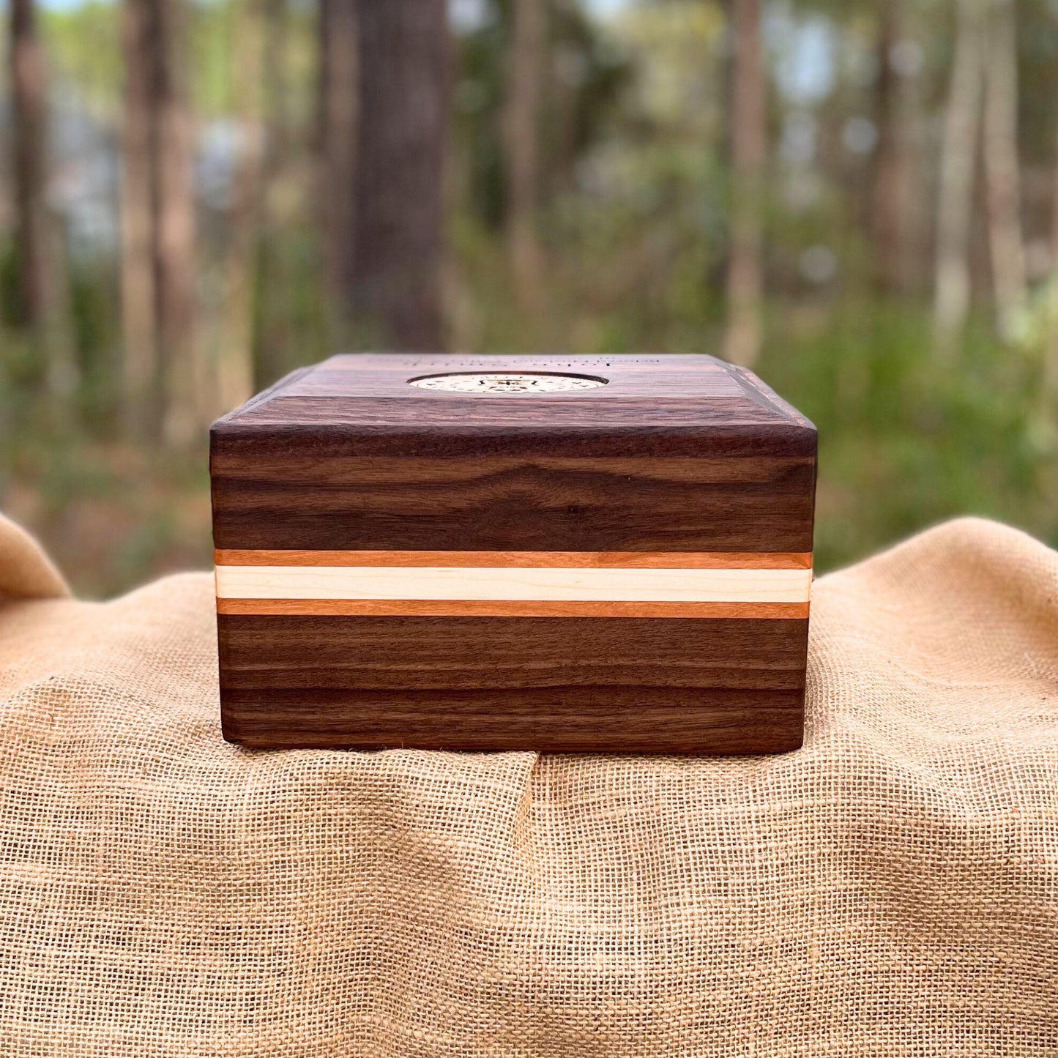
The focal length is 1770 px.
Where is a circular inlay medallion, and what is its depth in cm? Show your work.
Pixel: (506, 382)
Endpoints: (408, 382), (605, 382)
Size in pixels = 605 − 408 = 197 px
Actual size ≈ 7.9 cm
Distance = focal length × actual size ÷ size in pixels = 1770 × 7.9 ÷ 197 = 71.0 cm
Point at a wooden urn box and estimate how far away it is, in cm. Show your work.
Pixel: (515, 558)
Endpoints: (219, 553), (807, 558)
Size in pixels = √((807 − 219)² + (558 − 553)²) = 588 px
Actual size ≈ 20.8 cm
Distance = focal length × actual size ÷ size in pixels = 1770 × 20.8 ÷ 588 = 62.6 cm
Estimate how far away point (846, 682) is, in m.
0.702
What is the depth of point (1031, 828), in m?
0.630
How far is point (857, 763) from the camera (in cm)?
64.1
